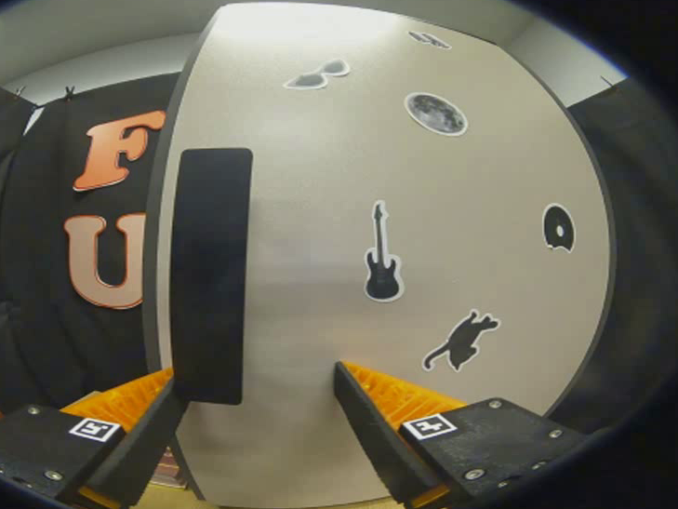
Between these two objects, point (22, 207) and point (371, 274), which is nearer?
point (371, 274)

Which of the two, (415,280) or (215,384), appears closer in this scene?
(215,384)

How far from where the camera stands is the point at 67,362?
0.543 metres

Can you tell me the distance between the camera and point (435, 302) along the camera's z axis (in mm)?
201

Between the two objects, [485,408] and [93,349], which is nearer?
[485,408]

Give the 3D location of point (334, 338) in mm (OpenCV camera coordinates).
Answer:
(-1, 59, 180)

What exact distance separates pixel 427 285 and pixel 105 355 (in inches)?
32.77

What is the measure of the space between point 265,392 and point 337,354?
0.173ft

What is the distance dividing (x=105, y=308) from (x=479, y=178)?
0.838 meters

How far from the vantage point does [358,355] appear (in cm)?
18.3

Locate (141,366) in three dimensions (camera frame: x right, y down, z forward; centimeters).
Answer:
(-49.6, 34.4, 59.6)

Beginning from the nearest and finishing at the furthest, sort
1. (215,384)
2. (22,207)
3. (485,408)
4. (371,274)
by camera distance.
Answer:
(485,408), (215,384), (371,274), (22,207)

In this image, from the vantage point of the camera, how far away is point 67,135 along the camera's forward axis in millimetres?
598

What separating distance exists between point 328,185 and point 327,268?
6.2 centimetres

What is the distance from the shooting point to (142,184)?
624mm

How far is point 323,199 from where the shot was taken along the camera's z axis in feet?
0.621

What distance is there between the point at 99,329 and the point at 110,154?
584 mm

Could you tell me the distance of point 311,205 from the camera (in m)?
0.187

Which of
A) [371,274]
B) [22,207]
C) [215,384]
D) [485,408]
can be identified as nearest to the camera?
[485,408]

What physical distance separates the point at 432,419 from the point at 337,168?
0.174m

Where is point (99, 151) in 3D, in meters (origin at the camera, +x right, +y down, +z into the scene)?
(-0.687, -0.366, 0.615)

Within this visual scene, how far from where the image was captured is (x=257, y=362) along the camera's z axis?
16.5cm

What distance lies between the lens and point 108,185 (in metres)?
0.606
